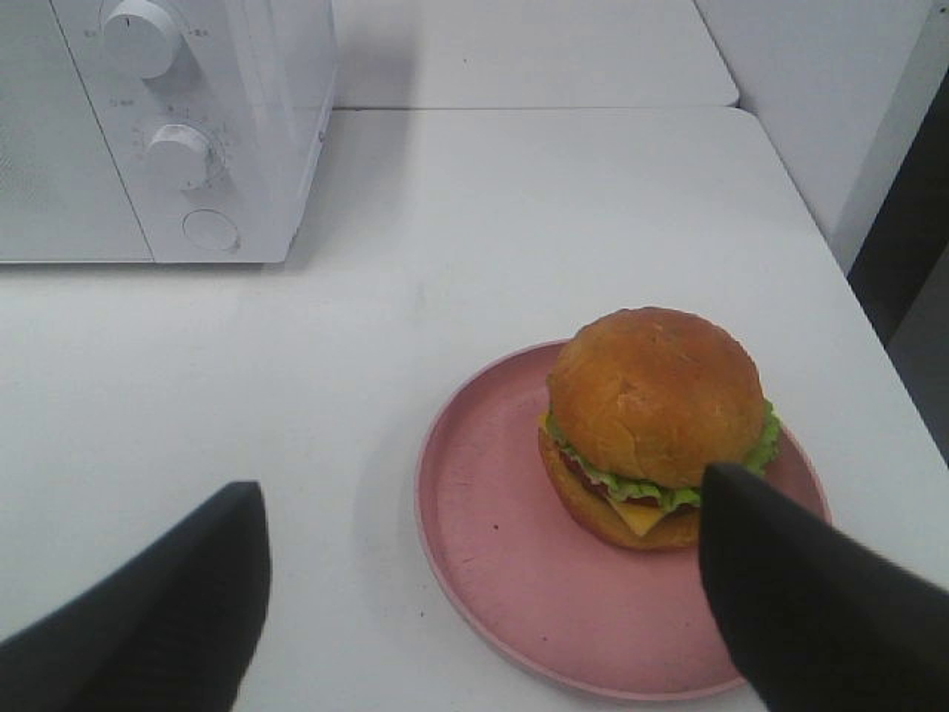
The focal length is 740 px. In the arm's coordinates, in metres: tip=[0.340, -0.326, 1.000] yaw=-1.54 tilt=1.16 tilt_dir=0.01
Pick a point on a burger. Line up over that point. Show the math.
Burger: pixel (653, 423)
Going straight down, the gripper lands: below the picture
Gap right in the picture ≈ 0.089 m
Gap up in the picture ≈ 0.151 m
Picture right, in the arm's axes = (cos(yaw), sin(yaw)) = (cos(-1.54), sin(-1.54)) = (0.031, -1.000)
Picture up, in the arm's axes = (-sin(yaw), cos(yaw)) = (1.000, 0.031)
Move = gap right × picture right + gap up × picture up = 0.089 × (0.031, -1.000) + 0.151 × (1.000, 0.031) = (0.154, -0.084) m
Goal = tip + move = (0.340, -0.326) + (0.154, -0.084) = (0.494, -0.410) m
Length of the move = √(0.154² + (-0.084)²) = 0.175 m
Lined up before the move (within 0.02 m)? 0.175 ≥ 0.02, so no
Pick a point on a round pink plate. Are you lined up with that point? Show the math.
Round pink plate: pixel (504, 579)
Going straight down, the gripper lands: below the picture
Gap right in the picture ≈ 0.030 m
Gap up in the picture ≈ 0.122 m
Picture right, in the arm's axes = (cos(yaw), sin(yaw)) = (cos(-1.54), sin(-1.54)) = (0.031, -1.000)
Picture up, in the arm's axes = (-sin(yaw), cos(yaw)) = (1.000, 0.031)
Move = gap right × picture right + gap up × picture up = 0.030 × (0.031, -1.000) + 0.122 × (1.000, 0.031) = (0.123, -0.026) m
Goal = tip + move = (0.340, -0.326) + (0.123, -0.026) = (0.463, -0.352) m
Length of the move = √(0.123² + (-0.026)²) = 0.126 m
Lined up (within 0.02 m)? 0.126 ≥ 0.02, so no
